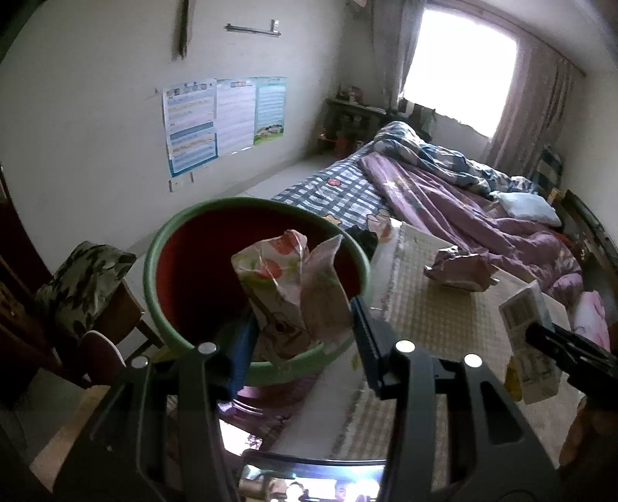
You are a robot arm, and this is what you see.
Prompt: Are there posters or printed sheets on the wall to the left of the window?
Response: Yes, there are.

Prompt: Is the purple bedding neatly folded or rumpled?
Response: Rumpled

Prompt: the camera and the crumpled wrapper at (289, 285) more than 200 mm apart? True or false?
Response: false

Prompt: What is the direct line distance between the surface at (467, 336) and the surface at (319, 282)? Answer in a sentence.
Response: Between the surface at (467, 336) and the surface at (319, 282), the distance is 284 mm.

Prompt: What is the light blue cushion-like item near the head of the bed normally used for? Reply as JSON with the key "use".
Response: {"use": "resting the head on while lying down"}

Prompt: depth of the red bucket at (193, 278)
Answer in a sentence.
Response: The depth of the red bucket at (193, 278) is 299 mm.

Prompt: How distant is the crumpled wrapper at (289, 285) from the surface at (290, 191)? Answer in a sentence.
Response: Measured in 3D, the distance from the surface at (290, 191) to the crumpled wrapper at (289, 285) is 999 mm.

